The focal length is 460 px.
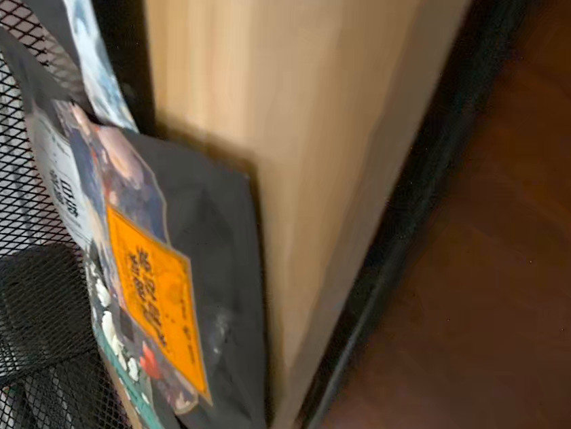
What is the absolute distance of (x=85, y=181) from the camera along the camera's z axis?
0.414 feet

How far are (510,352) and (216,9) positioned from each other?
0.198ft

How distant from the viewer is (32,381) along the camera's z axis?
1.150ft

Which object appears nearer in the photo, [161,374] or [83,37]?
[83,37]

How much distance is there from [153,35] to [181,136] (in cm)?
1.8

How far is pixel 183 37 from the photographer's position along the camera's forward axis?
0.080 m

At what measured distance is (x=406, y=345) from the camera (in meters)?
0.071

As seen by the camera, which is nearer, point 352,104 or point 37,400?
point 352,104

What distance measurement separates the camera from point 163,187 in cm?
9.0

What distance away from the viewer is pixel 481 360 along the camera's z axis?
61mm

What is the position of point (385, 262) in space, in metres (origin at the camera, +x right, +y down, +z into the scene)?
(0.015, 0.007, 0.067)

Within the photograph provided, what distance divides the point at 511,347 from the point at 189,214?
5.8 cm

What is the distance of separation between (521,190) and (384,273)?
0.076 feet

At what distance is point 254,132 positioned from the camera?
2.87 inches

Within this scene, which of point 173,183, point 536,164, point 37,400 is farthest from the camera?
point 37,400

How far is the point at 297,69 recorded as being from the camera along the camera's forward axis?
6.2 centimetres

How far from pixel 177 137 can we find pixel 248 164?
24 mm

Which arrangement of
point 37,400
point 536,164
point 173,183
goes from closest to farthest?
point 536,164 → point 173,183 → point 37,400

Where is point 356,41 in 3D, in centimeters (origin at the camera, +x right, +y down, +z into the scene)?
(0.8, -1.8, 5.4)

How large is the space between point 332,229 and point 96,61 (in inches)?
2.35

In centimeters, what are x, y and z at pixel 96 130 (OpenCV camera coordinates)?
(-4.4, -1.8, 10.7)

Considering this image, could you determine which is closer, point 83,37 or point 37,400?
point 83,37

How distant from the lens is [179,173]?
0.084 metres
